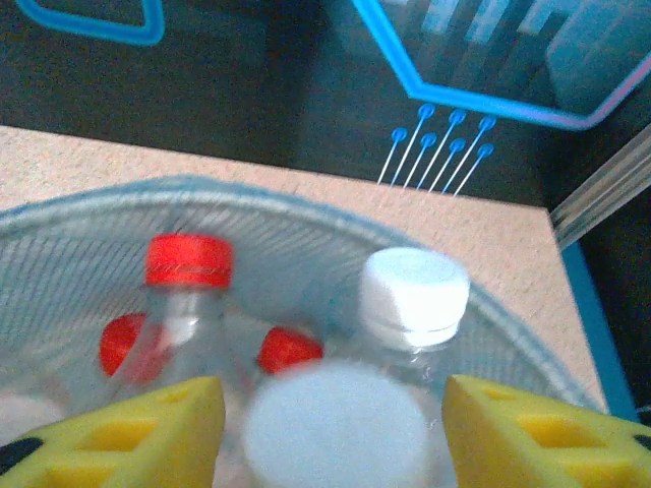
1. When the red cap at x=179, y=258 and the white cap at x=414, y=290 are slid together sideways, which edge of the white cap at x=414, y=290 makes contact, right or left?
left
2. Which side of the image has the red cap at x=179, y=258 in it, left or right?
left
